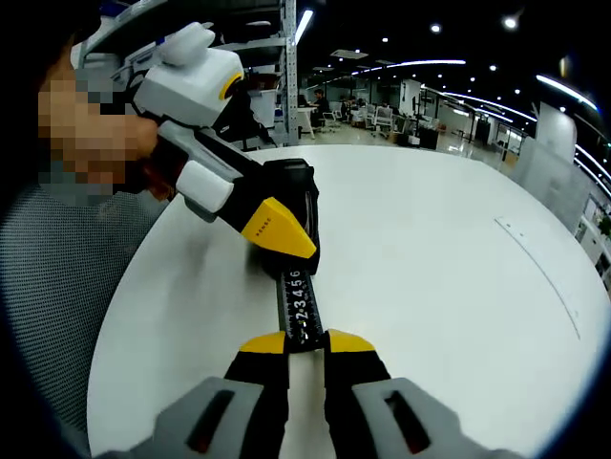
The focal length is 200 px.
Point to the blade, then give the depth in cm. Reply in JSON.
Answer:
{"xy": [298, 300], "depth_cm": 14.1}

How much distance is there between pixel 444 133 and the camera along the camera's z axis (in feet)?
13.881

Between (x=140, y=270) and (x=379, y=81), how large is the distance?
22.008ft

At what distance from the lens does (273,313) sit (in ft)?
0.481

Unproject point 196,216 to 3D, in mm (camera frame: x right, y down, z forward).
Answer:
(-165, -28, 259)

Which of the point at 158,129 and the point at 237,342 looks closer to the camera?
the point at 158,129

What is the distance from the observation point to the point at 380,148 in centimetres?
55.2

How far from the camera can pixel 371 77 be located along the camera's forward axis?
4466mm

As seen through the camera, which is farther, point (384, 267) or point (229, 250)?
point (229, 250)

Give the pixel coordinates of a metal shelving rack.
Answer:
(286,57)

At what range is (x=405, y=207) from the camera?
10.74 inches

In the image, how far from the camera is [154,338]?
0.378ft

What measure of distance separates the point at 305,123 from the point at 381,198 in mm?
4224

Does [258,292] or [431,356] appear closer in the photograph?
[431,356]

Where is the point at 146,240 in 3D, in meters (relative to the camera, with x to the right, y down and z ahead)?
(-0.231, 0.006, 0.217)

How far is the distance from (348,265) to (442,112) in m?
6.412

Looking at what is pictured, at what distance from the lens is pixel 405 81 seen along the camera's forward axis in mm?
4054

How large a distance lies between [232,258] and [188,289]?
0.056m

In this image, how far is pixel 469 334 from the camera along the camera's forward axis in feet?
0.380
